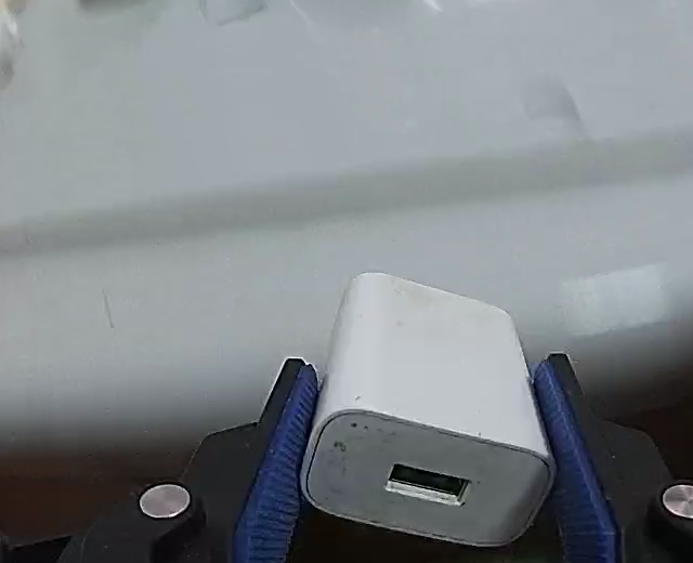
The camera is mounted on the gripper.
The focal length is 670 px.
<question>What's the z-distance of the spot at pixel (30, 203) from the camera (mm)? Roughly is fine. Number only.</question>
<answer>217</answer>
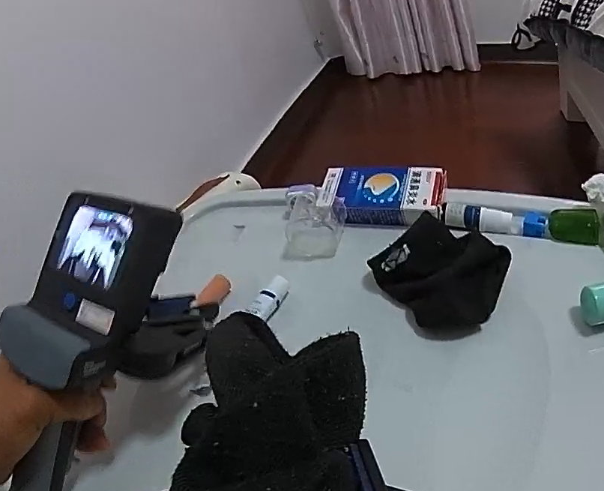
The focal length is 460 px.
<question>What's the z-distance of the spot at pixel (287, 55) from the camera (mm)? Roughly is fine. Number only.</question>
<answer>1630</answer>
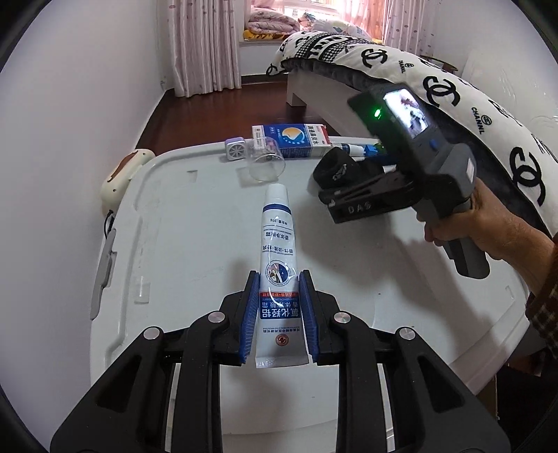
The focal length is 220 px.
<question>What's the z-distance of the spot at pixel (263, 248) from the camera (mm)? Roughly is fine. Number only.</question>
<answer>135</answer>
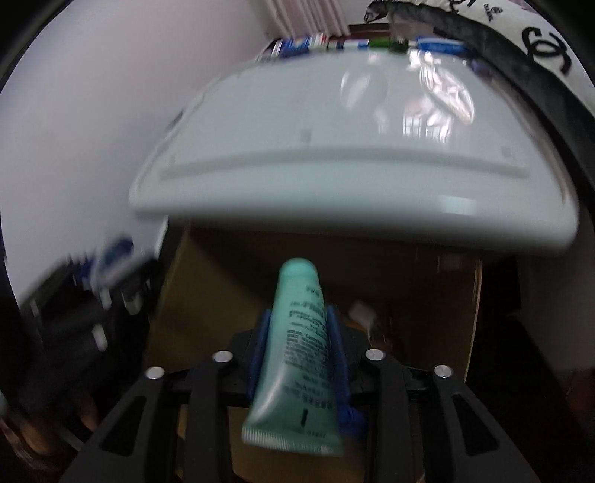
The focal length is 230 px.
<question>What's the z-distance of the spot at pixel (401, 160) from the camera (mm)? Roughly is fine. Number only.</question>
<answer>177</answer>
